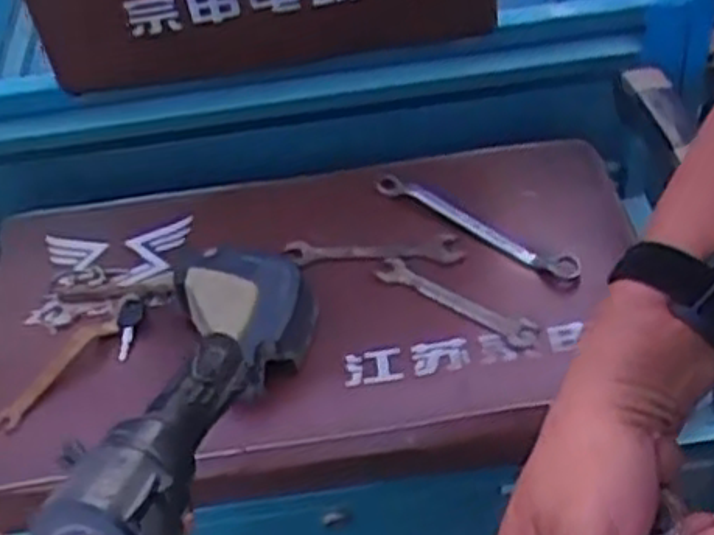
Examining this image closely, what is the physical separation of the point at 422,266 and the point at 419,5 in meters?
0.23

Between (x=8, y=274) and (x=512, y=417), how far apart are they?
1.524 feet

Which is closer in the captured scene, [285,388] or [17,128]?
[285,388]

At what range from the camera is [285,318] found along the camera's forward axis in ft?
2.47

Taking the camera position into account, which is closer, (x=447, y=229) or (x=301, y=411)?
(x=301, y=411)

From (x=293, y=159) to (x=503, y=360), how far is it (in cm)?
32.1

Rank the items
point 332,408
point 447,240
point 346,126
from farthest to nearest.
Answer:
point 346,126 > point 447,240 > point 332,408

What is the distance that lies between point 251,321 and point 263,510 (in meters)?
0.15

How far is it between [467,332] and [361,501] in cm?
16.2

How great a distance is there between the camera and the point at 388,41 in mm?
866

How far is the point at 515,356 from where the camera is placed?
0.76m

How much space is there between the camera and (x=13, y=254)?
2.921 ft

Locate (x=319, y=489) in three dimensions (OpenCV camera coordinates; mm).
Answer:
(-30, 176, 758)

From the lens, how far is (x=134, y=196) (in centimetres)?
93.5

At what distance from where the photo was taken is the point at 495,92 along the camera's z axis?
2.994 feet

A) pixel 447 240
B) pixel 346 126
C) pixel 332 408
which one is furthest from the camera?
pixel 346 126

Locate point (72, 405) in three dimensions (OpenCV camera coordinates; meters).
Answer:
(-0.229, 0.111, 0.775)

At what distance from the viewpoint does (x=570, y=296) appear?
79.7 cm

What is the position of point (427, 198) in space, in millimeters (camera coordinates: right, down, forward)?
(64, -64, 876)

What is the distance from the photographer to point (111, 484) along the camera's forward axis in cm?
42.7

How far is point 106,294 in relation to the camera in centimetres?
83.1

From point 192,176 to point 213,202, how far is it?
4.6 centimetres

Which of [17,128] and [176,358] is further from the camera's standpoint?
[17,128]
